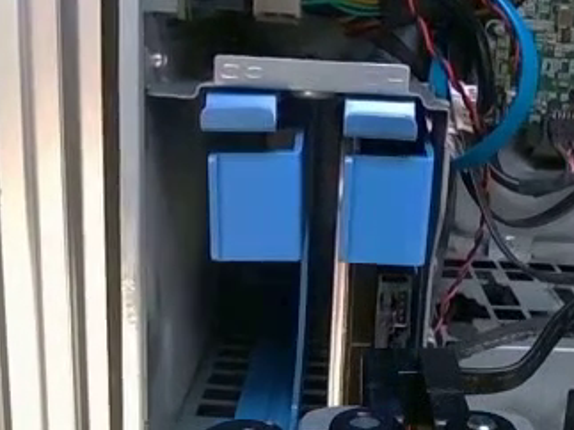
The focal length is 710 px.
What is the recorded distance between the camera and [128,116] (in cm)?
15.2

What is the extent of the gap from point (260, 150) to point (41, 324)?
234mm

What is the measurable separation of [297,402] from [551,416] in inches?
3.49

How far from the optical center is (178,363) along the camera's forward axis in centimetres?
22.5

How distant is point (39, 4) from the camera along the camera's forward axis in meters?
0.31

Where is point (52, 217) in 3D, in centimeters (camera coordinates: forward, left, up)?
(34.1, 10.9, -0.1)

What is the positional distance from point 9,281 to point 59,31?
123 mm

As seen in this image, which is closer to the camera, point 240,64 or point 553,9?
point 240,64

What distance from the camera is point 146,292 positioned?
6.56 inches

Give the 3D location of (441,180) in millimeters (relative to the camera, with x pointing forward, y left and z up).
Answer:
(164, -37, 8)

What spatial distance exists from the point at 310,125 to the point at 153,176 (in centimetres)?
3.9

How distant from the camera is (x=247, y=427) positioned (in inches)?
4.42

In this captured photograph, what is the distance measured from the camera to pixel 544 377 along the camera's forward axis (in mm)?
233

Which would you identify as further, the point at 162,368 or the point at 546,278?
the point at 546,278

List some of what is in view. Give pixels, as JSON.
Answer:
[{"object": "looping blue cable", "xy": [525, 61]}]

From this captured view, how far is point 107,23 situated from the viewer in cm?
14.8

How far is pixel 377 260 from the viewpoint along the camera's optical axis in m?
0.17

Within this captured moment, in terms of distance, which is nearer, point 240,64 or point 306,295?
point 240,64
